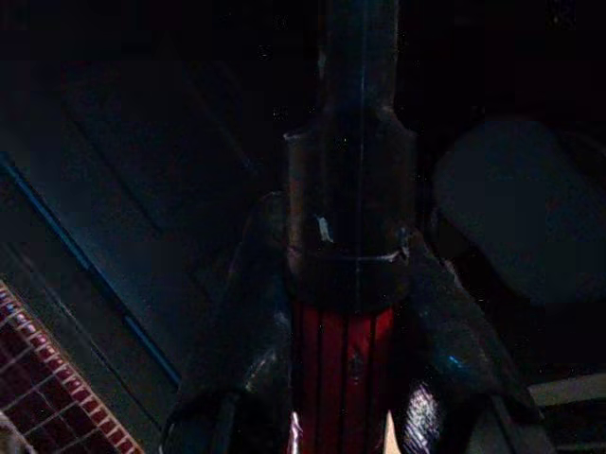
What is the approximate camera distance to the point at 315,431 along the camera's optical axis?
0.069m

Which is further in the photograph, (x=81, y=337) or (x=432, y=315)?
(x=81, y=337)

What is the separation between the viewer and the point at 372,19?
0.057 meters

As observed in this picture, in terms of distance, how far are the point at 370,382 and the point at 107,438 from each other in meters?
0.751

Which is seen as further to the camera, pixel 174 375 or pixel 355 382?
pixel 174 375

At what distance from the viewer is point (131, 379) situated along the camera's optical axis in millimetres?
674

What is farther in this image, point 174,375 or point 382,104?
point 174,375

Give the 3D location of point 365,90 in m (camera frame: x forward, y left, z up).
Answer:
(0.057, -0.009, 0.020)

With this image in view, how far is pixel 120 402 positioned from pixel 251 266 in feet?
2.379

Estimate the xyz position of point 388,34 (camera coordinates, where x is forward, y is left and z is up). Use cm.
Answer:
(5.8, -1.3, 2.9)

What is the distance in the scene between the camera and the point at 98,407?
64.6cm

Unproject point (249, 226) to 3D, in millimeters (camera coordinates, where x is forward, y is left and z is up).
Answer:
(80, 12, 0)

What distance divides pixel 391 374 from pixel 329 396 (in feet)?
0.037

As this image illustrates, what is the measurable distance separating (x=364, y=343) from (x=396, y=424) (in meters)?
0.016

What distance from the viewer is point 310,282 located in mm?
60

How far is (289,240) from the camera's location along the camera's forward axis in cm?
6.2

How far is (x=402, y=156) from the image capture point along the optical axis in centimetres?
5.8

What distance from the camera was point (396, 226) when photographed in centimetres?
5.8

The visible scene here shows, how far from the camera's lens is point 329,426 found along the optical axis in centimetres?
6.8

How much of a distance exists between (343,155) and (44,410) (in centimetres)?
77.8
